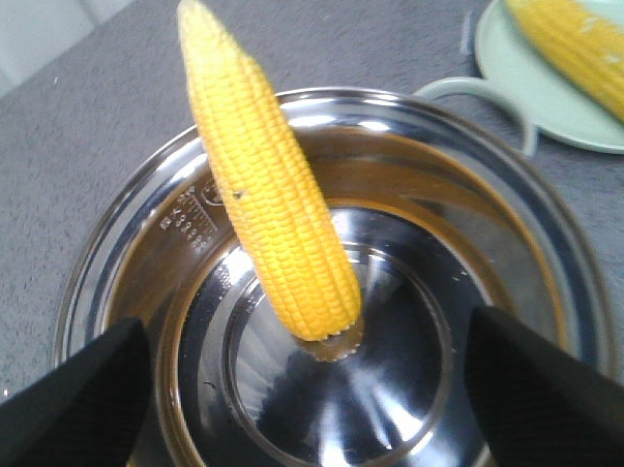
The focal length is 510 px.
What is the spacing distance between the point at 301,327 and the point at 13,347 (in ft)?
0.785

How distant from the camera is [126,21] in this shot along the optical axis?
0.514m

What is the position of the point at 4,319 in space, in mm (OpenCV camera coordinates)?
(-231, 65, 388)

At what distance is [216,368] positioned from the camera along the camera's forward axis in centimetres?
30.3

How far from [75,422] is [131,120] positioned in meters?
0.413

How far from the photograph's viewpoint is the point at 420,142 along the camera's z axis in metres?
0.263

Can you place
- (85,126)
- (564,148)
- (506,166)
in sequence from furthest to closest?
(85,126) > (564,148) > (506,166)

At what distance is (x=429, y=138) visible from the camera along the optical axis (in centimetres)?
26.1

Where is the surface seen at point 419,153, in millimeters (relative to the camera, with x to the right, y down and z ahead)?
(57, -42, 269)

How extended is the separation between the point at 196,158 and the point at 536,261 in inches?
6.83

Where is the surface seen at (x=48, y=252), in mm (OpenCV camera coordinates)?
(-209, 15, 407)

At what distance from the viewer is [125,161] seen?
436mm

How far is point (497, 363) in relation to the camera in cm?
10.5

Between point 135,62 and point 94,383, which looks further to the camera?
point 135,62

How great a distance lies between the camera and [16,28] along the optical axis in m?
0.473

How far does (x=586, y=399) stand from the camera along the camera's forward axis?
8.0 cm

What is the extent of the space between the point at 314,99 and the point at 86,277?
0.144 meters

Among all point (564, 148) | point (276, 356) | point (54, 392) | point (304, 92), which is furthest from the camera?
point (564, 148)

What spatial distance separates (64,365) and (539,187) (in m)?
0.210

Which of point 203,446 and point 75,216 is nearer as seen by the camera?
point 203,446

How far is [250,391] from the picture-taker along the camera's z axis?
307mm

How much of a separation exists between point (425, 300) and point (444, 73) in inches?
8.42

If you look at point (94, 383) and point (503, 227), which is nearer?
point (94, 383)
